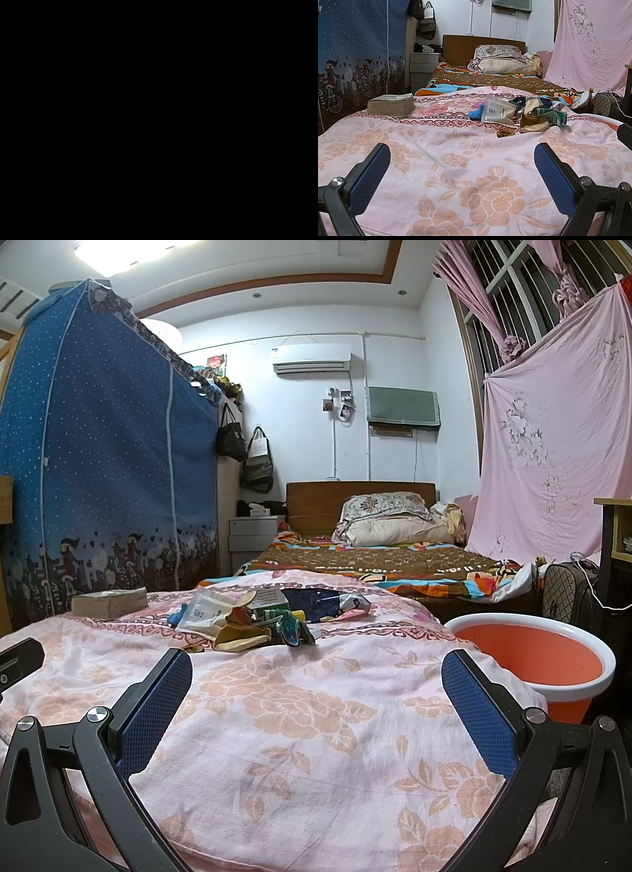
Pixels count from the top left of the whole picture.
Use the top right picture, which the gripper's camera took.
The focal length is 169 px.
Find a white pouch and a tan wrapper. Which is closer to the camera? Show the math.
White pouch: pixel (499, 111), depth ≈ 32.2 cm
Tan wrapper: pixel (532, 120), depth ≈ 27.7 cm
Comparison: 27.7 < 32.2
Closer to the camera: tan wrapper
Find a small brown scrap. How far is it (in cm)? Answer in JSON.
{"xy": [506, 133], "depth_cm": 26.9}
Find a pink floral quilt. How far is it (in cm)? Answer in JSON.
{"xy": [463, 170], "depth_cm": 18.5}
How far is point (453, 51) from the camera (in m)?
2.69
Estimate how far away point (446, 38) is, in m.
2.65
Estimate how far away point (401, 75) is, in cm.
177.8
